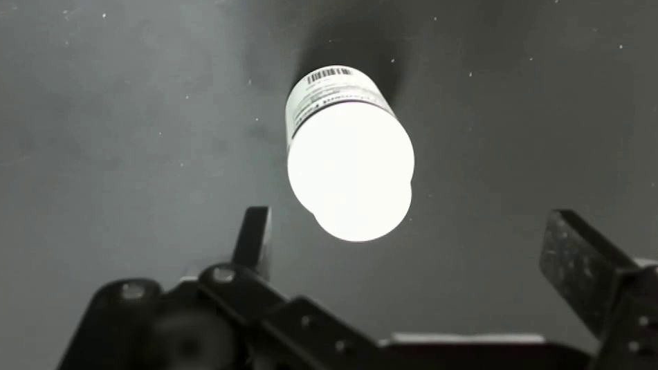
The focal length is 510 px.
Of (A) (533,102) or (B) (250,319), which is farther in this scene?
(A) (533,102)

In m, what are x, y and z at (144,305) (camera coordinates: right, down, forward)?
(-0.038, 0.024, 0.103)

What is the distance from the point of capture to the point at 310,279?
13.59 inches

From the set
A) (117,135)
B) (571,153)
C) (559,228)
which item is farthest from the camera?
(571,153)

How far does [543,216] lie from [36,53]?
0.317m

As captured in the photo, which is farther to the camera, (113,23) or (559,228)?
(113,23)

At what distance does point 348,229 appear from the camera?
20.7cm

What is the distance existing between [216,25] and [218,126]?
57 mm

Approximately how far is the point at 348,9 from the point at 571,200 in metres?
0.193

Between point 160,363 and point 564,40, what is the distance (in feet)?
0.888

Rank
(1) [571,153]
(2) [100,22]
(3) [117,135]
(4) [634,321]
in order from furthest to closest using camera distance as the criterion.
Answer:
(1) [571,153] → (3) [117,135] → (2) [100,22] → (4) [634,321]

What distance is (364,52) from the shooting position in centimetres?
27.6

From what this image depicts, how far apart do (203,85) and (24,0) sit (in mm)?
95

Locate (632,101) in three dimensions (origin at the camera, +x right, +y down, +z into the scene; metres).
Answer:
(0.181, -0.050, 0.307)

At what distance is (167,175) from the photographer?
297 mm

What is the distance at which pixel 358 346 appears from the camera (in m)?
0.087

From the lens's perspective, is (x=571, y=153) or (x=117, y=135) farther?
(x=571, y=153)

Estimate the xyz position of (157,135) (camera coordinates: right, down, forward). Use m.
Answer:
(-0.098, -0.028, 0.285)

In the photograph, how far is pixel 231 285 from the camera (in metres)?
0.112

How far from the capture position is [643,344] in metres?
0.089

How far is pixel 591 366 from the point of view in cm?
8.1

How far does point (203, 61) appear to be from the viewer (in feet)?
0.882

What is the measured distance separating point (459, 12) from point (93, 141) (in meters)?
0.215
